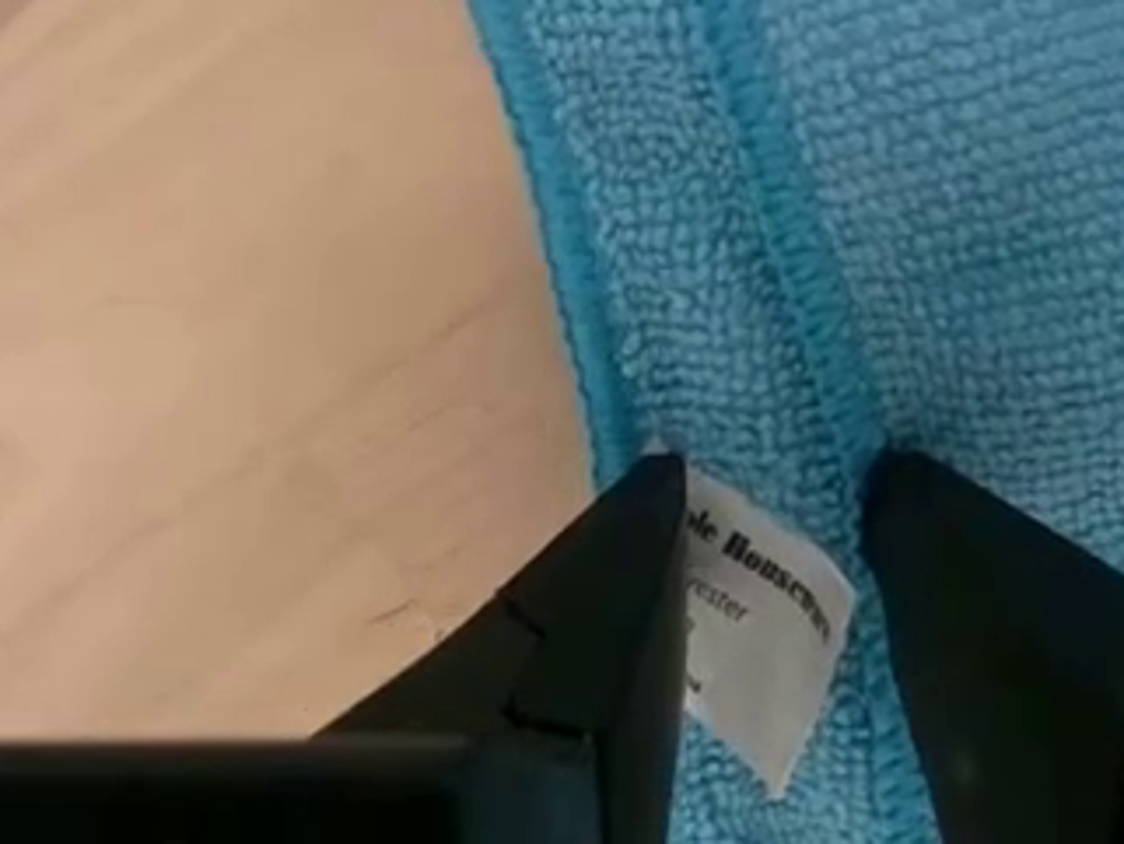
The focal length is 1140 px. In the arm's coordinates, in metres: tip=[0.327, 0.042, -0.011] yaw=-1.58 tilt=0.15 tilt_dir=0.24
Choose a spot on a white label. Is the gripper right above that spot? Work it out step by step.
White label: pixel (772, 639)
Where the gripper would land: (772, 514)
Offset right in the picture ~ 0.000 m
Offset up in the picture ~ -0.012 m
Picture right, in the arm's axes = (cos(yaw), sin(yaw)) = (cos(-1.58), sin(-1.58)) = (-0.009, -1.000)
Picture up, in the arm's axes = (-sin(yaw), cos(yaw)) = (1.000, -0.009)
Move = offset right * picture right + offset up * picture up = 0.000 * (-0.009, -1.000) + (-0.012) * (1.000, -0.009) = (-0.012, 0.000) m
Goal = tip + move = (0.327, 0.042) + (-0.012, 0.000) = (0.315, 0.042) m
Length of the move = sqrt((-0.012)**2 + 0.000**2) = 0.012 m
Lined up (within 0.02 m)? 0.012 < 0.02, so yes
